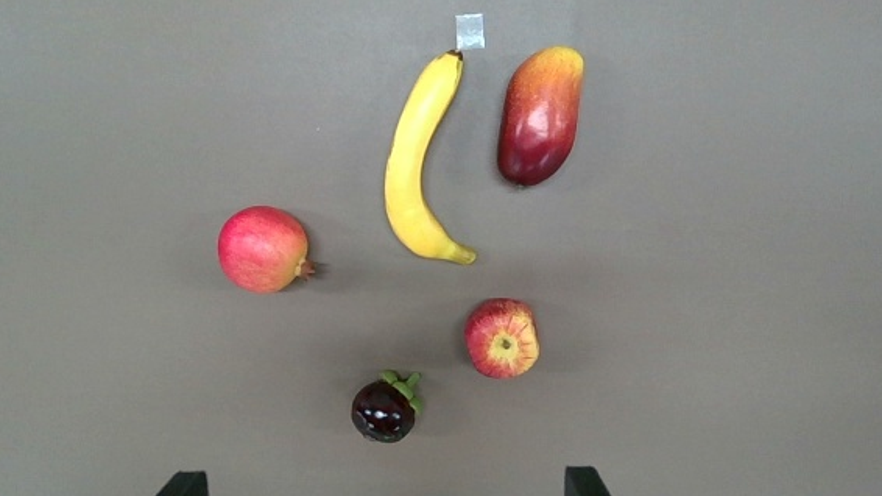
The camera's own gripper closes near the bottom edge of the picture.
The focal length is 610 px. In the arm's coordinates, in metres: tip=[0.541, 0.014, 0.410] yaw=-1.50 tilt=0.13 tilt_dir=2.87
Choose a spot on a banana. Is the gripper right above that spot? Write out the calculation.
Banana: at (405, 162)
Going straight down, the gripper lands at: (435, 234)
Error right in the image ≈ -0.024 m
Error up in the image ≈ 0.065 m
Image right, in the arm's axes = (cos(yaw), sin(yaw)) = (cos(-1.50), sin(-1.50)) = (0.071, -0.997)
Image up, in the arm's axes = (-sin(yaw), cos(yaw)) = (0.997, 0.071)
Move = error right × image right + error up × image up = -0.024 × (0.071, -0.997) + 0.065 × (0.997, 0.071) = (0.063, 0.029) m
New position = tip + move = (0.541, 0.014) + (0.063, 0.029) = (0.604, 0.043) m
Distance to move = √(0.063² + 0.029²) = 0.069 m
Lined up (within 0.02 m)? 0.069 ≥ 0.02, so no
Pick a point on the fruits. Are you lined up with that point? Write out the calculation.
Fruits: at (379, 414)
Going straight down, the gripper lands at: (435, 234)
Error right in the image ≈ -0.054 m
Error up in the image ≈ -0.161 m
Image right, in the arm's axes = (cos(yaw), sin(yaw)) = (cos(-1.50), sin(-1.50)) = (0.071, -0.997)
Image up, in the arm's axes = (-sin(yaw), cos(yaw)) = (0.997, 0.071)
Move = error right × image right + error up × image up = -0.054 × (0.071, -0.997) + (-0.161) × (0.997, 0.071) = (-0.164, 0.042) m
New position = tip + move = (0.541, 0.014) + (-0.164, 0.042) = (0.377, 0.056) m
Distance to move = √((-0.164)² + 0.042²) = 0.169 m
Lined up (within 0.02 m)? 0.169 ≥ 0.02, so no
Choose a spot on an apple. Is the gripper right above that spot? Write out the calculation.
Apple: at (502, 337)
Going straight down, the gripper lands at: (435, 234)
Error right in the image ≈ 0.057 m
Error up in the image ≈ -0.086 m
Image right, in the arm's axes = (cos(yaw), sin(yaw)) = (cos(-1.50), sin(-1.50)) = (0.071, -0.997)
Image up, in the arm's axes = (-sin(yaw), cos(yaw)) = (0.997, 0.071)
Move = error right × image right + error up × image up = 0.057 × (0.071, -0.997) + (-0.086) × (0.997, 0.071) = (-0.082, -0.063) m
New position = tip + move = (0.541, 0.014) + (-0.082, -0.063) = (0.459, -0.049) m
Distance to move = √((-0.082)² + (-0.063)²) = 0.103 m
Lined up (within 0.02 m)? 0.103 ≥ 0.02, so no
